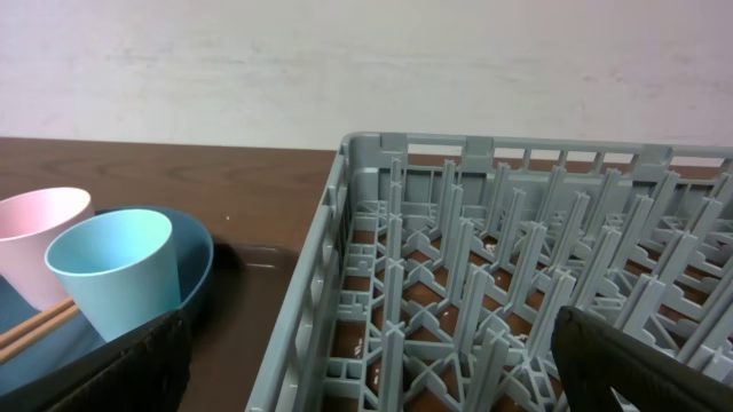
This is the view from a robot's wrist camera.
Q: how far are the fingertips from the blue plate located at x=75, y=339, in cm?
It's 29.8cm.
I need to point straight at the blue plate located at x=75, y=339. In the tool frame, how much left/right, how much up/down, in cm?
Move the gripper 22.2cm left and 14.1cm down.
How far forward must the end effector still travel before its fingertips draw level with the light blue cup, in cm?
Roughly 16.7cm.
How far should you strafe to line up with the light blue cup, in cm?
About 19.5cm left, I think.
